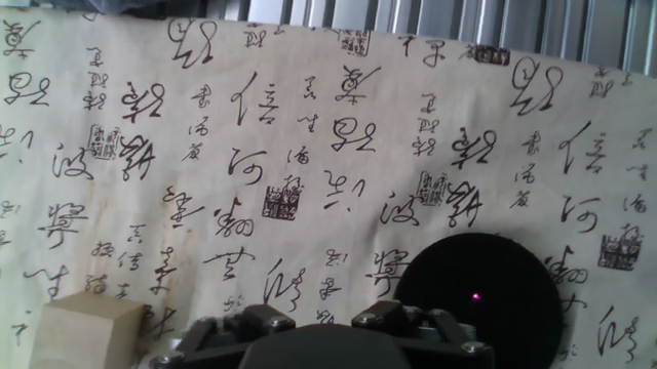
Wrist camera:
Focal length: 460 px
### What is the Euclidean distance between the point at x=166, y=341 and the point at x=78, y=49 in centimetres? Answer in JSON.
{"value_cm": 27.4}

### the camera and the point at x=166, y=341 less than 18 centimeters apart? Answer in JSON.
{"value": false}

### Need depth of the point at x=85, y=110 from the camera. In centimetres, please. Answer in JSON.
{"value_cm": 42.5}

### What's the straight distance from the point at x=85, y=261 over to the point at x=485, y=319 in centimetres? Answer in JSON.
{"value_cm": 35.6}

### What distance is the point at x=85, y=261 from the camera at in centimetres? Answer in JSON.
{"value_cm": 41.8}

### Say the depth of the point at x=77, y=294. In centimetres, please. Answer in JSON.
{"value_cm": 40.3}

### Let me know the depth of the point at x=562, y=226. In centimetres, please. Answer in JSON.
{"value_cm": 40.8}

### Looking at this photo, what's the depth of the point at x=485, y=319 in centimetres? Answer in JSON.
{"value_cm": 39.8}

